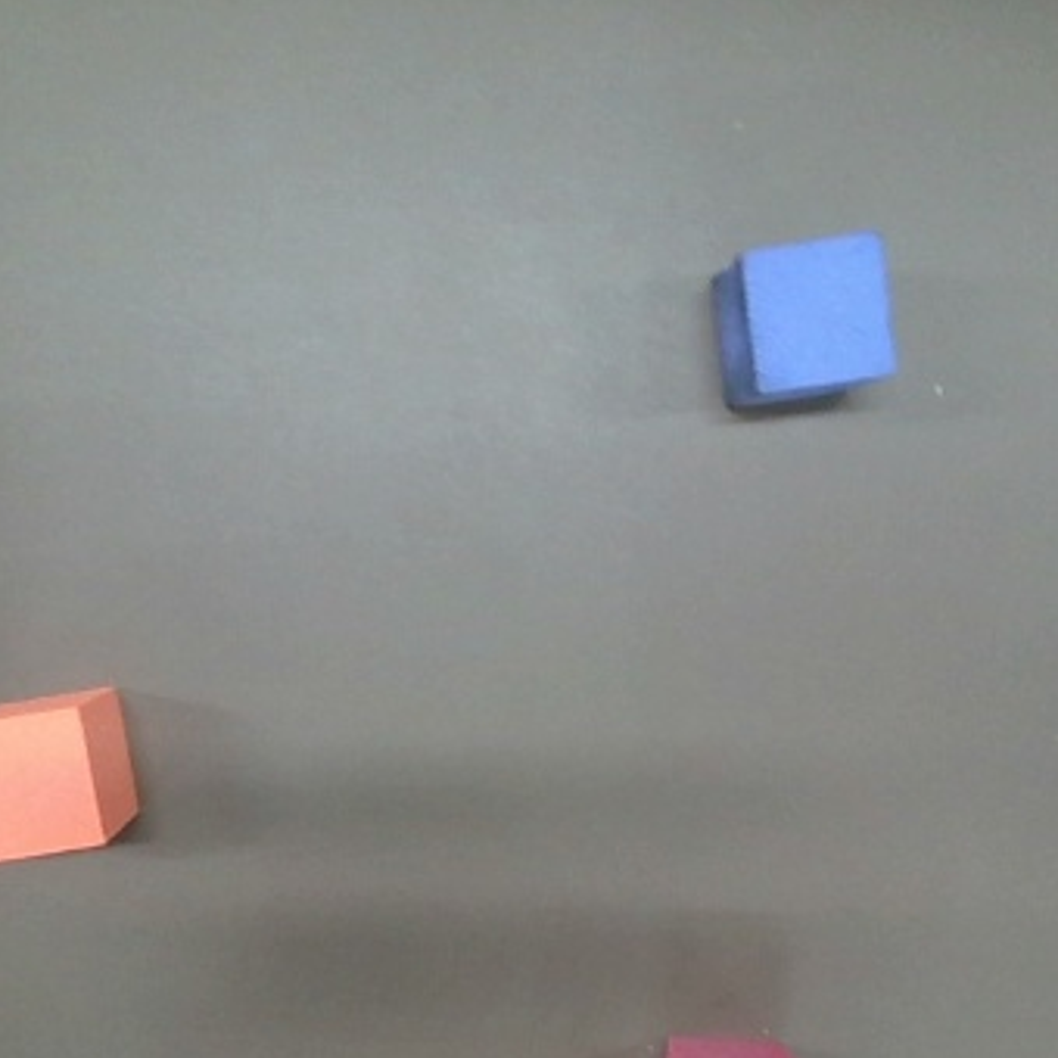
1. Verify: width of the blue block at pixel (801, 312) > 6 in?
No
